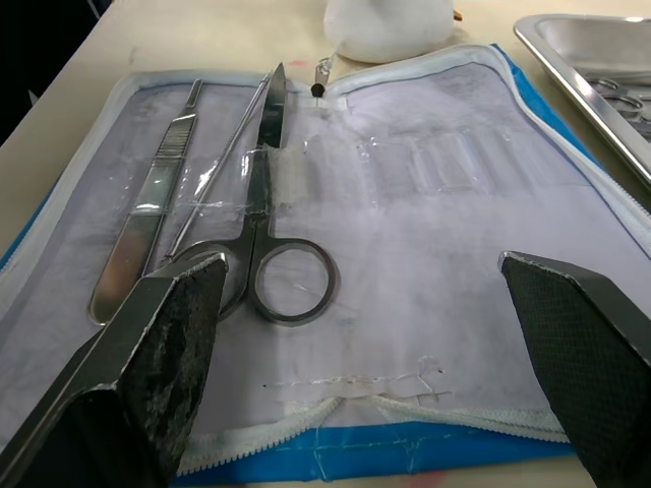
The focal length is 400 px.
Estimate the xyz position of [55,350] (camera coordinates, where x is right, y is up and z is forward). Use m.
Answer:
(-0.060, -0.025, 0.087)

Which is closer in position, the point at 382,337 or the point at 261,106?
the point at 382,337

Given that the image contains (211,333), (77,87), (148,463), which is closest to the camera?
(148,463)

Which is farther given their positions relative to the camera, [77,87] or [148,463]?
[77,87]

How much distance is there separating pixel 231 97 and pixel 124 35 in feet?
0.382

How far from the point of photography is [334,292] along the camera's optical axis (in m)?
0.102

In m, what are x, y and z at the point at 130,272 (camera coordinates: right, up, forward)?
(-0.050, -0.009, 0.102)

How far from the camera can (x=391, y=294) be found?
3.99 inches

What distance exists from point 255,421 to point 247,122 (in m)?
0.105

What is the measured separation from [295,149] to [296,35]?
113 mm

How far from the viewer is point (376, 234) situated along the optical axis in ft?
0.373

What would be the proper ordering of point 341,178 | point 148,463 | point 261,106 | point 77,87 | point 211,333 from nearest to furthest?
point 148,463 < point 211,333 < point 341,178 < point 261,106 < point 77,87

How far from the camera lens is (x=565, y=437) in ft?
0.262

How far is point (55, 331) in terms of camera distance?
0.090 meters

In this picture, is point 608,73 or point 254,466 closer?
point 254,466

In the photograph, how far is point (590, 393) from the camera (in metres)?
0.069

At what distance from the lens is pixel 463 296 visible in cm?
9.9

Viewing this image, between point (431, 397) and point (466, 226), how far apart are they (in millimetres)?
51

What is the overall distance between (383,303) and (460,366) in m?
0.023

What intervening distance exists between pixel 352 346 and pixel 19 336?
75 millimetres

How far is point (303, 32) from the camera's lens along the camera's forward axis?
8.58 inches

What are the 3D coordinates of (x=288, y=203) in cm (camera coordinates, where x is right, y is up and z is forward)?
(-1.1, 1.1, 12.1)

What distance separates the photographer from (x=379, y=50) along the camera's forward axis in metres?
0.190
